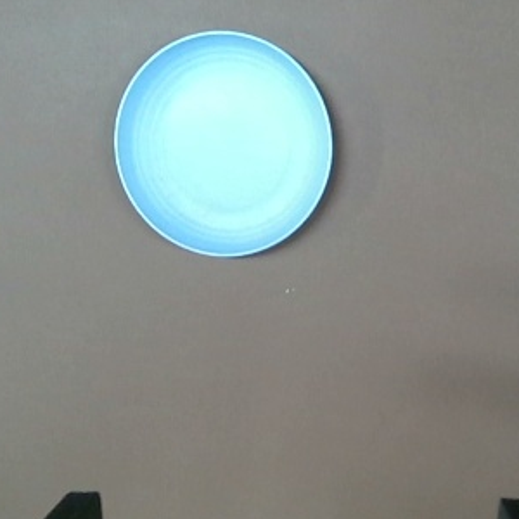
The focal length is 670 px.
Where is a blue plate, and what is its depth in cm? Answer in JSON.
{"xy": [224, 139], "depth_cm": 61.9}
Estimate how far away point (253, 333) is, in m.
0.657
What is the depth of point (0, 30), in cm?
62.2
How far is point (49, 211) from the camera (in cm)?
65.1
